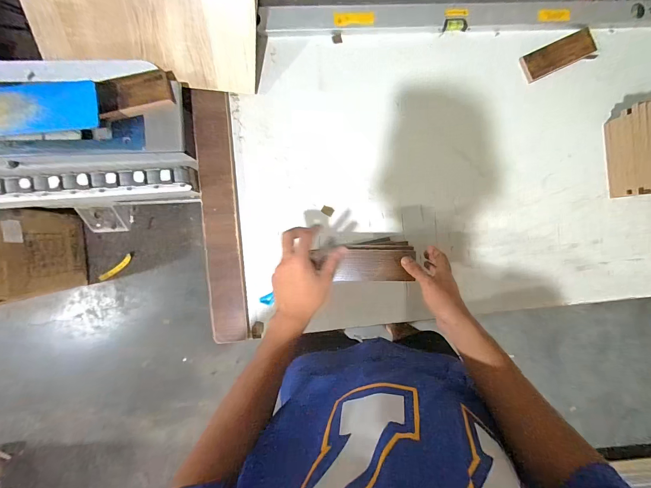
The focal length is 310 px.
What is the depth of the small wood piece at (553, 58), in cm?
72.0
